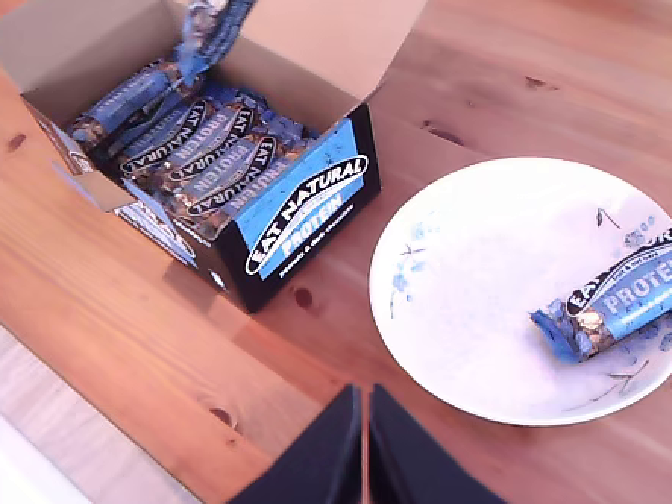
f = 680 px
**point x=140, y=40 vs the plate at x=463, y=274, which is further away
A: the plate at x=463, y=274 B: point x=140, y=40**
B

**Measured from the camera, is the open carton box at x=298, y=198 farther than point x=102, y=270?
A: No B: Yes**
A

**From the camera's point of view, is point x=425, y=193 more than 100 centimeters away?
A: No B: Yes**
A

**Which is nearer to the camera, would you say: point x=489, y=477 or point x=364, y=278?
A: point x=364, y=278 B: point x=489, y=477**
B

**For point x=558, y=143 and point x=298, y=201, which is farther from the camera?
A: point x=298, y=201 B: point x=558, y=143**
B

